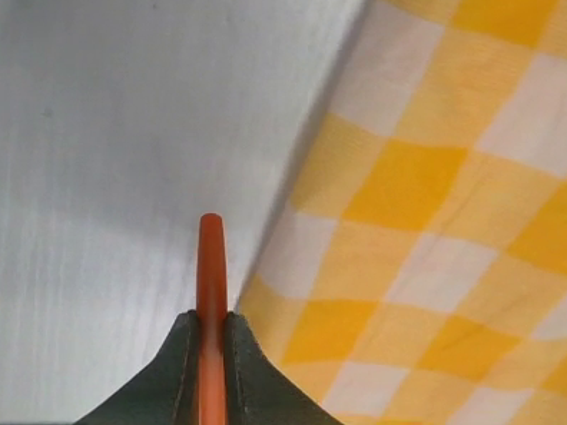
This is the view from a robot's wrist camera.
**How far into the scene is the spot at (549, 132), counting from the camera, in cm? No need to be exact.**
around 14 cm

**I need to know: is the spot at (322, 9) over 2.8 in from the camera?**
yes

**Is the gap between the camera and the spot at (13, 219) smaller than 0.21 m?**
yes

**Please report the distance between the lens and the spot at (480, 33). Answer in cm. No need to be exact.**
around 13 cm

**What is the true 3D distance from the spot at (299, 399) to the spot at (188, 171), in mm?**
around 75 mm

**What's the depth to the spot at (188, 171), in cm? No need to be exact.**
around 14 cm

